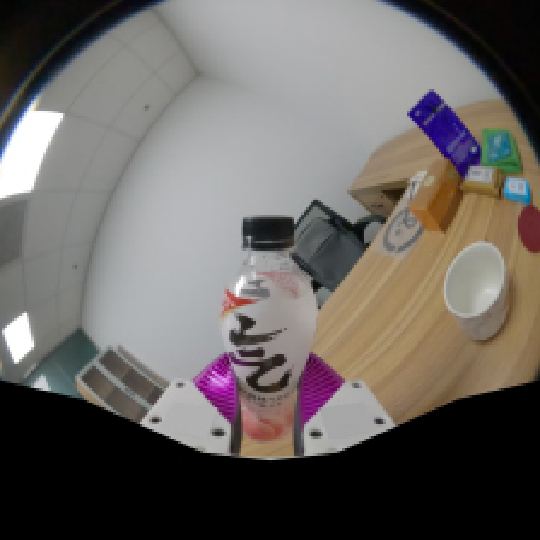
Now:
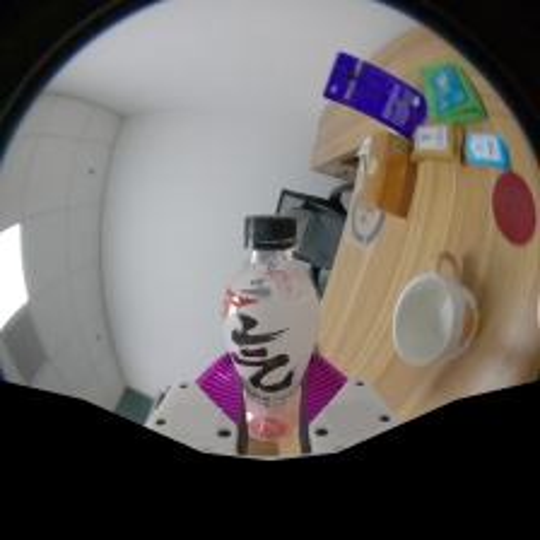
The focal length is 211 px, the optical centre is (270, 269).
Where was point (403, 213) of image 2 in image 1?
[444, 227]
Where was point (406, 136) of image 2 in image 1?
[459, 172]
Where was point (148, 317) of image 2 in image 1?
[131, 267]
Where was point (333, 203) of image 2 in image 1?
[357, 230]
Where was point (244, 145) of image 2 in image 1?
[295, 148]
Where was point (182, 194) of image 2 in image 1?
[218, 165]
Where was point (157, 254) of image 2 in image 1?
[169, 211]
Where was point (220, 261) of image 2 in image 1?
[225, 243]
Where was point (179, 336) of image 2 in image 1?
[152, 299]
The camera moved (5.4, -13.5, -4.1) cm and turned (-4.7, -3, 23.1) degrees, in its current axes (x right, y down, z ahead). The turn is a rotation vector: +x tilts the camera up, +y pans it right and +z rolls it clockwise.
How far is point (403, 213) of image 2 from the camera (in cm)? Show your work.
Same point in image 1: (444, 227)
Lens distortion: too large to triangulate
Estimated depth: about 31.0 cm
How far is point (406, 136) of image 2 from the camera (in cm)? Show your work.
Same point in image 1: (459, 172)
Lens distortion: too large to triangulate
Estimated depth: about 27.3 cm
